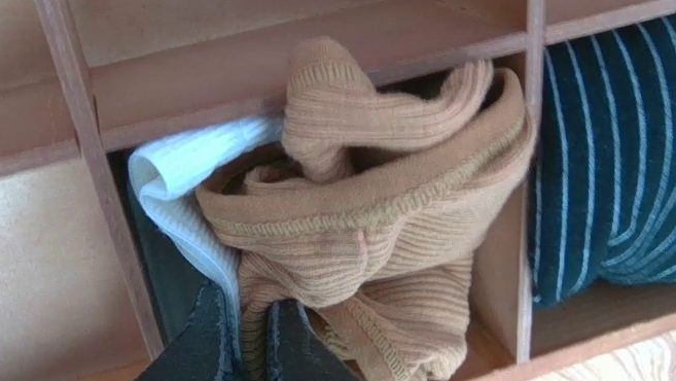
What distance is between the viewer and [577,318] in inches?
6.77

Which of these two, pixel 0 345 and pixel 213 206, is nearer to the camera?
pixel 213 206

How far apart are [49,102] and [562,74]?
3.91 inches

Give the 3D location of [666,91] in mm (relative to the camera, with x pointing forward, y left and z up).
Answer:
(138, -63, 19)

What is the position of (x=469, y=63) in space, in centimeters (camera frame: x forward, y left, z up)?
(12.4, -2.3, 2.3)

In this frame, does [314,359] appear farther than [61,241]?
No

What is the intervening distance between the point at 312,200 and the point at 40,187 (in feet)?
0.25

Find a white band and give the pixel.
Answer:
(185, 175)

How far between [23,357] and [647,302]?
0.530 ft

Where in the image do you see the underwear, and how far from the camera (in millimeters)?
(378,213), 114 millimeters

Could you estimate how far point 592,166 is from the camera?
0.14 meters

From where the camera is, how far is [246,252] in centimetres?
12.5

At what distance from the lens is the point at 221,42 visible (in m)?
0.15

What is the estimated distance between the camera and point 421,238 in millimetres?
127

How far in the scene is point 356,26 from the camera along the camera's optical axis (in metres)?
0.14

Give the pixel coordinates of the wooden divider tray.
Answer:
[54, 59]

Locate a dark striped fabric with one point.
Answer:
(672, 136)

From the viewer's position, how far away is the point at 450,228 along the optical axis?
127 millimetres

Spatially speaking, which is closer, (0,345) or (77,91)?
(77,91)

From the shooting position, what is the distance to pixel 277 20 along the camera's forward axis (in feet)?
0.50

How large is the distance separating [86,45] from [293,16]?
0.154ft
